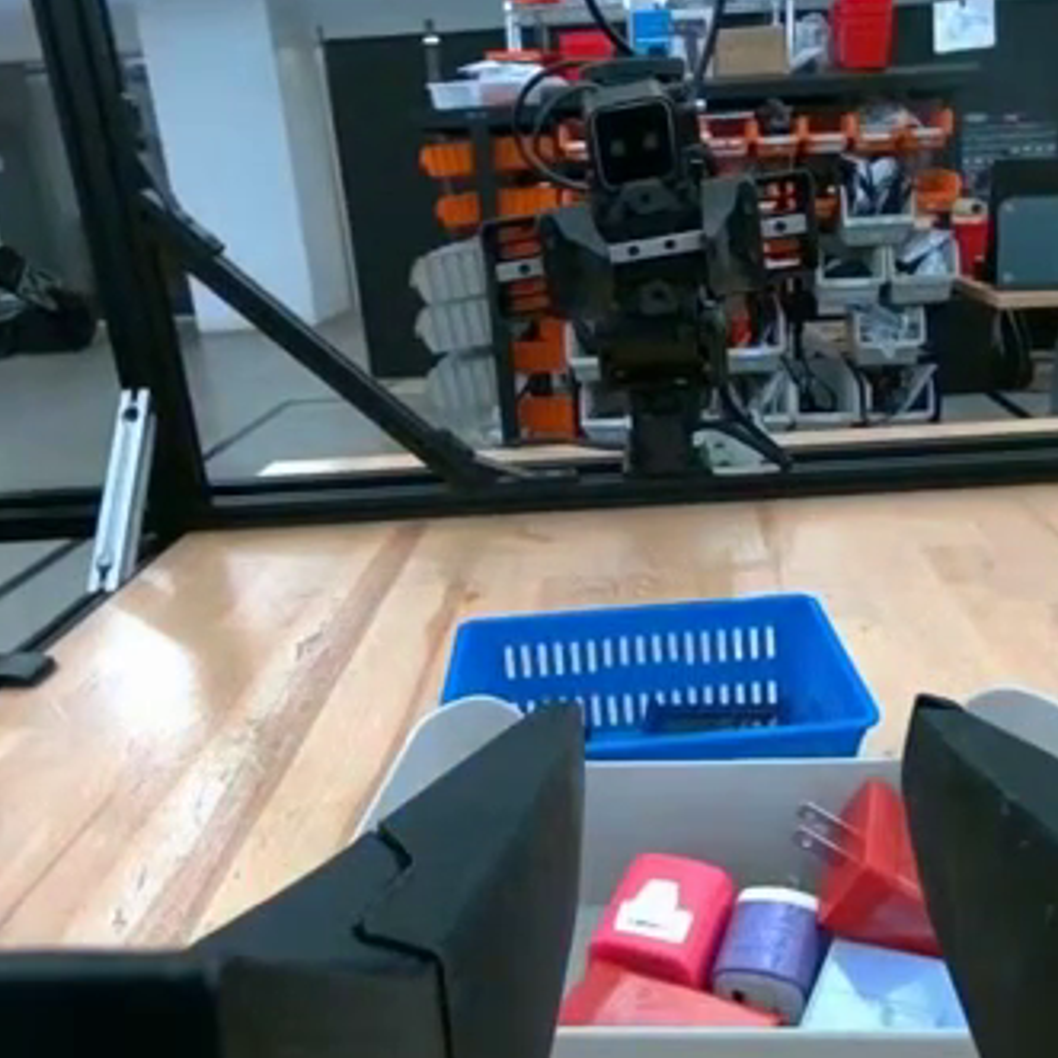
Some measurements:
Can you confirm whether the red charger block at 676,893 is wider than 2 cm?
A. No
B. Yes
B.

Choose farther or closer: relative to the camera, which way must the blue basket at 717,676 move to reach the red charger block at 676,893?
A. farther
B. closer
B.

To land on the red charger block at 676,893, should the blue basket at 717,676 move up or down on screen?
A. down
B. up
A.

